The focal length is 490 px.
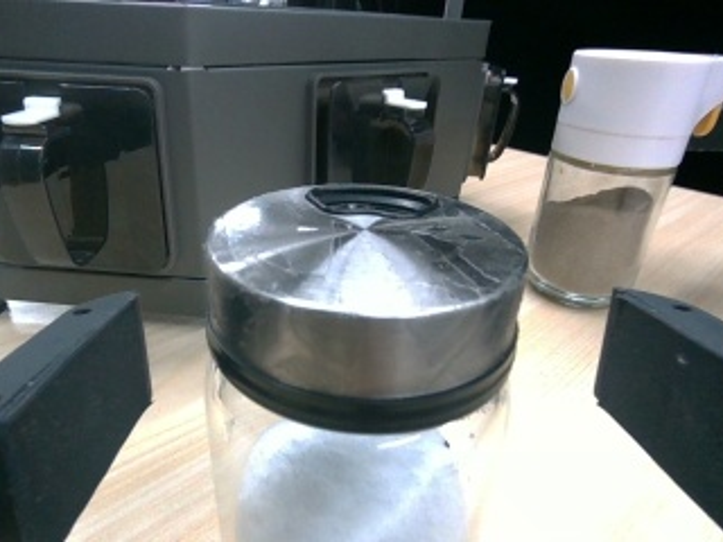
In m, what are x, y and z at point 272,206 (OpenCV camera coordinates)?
(-0.018, -0.013, 0.095)

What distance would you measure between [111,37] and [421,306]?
0.561 ft

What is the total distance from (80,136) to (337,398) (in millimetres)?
168

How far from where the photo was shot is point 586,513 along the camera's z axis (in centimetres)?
16.6

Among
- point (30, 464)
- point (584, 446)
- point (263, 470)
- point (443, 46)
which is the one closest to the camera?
point (30, 464)

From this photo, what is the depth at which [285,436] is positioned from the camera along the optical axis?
7.9cm

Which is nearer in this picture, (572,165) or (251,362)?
(251,362)

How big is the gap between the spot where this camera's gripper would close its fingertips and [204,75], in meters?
0.125

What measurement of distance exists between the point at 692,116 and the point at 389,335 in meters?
0.237

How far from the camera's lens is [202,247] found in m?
0.214

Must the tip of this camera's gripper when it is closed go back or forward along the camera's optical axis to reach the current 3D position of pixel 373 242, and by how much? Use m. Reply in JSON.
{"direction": "back", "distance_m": 0.027}

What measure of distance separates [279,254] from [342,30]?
0.176 metres

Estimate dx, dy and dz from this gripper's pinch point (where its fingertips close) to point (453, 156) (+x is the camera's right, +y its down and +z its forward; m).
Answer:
(0.057, -0.083, 0.215)

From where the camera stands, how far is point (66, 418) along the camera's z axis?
2.63 inches

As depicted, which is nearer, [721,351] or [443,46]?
[721,351]

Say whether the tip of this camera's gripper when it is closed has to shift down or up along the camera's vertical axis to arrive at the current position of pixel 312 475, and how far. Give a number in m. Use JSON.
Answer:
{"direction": "down", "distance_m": 0.026}

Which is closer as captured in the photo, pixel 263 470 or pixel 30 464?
pixel 30 464

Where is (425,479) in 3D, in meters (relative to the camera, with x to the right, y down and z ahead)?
(0.010, 0.034, 0.081)

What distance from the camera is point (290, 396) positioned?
0.244 ft

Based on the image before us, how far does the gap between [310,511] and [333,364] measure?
3.0 centimetres

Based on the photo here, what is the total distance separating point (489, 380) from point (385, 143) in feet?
0.610

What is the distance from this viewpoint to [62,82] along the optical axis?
0.583ft

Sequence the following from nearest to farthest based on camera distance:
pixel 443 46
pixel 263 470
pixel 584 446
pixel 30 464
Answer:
pixel 30 464, pixel 263 470, pixel 584 446, pixel 443 46

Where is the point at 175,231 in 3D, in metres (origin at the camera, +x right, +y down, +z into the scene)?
(-0.081, -0.017, 0.207)

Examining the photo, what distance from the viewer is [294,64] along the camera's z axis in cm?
21.2

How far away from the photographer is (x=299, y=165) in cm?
23.7

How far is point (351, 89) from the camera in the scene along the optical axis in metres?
0.232
